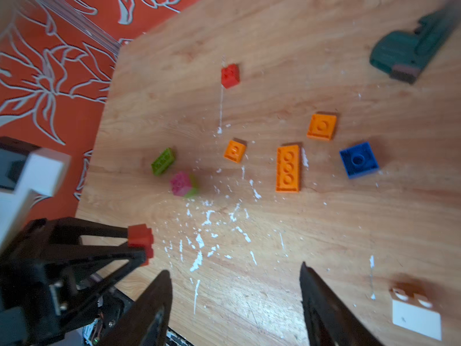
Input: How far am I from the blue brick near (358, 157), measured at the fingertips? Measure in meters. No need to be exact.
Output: 0.21
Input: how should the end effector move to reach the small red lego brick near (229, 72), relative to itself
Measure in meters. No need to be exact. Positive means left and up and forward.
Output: [0.02, 0.08, 0.35]
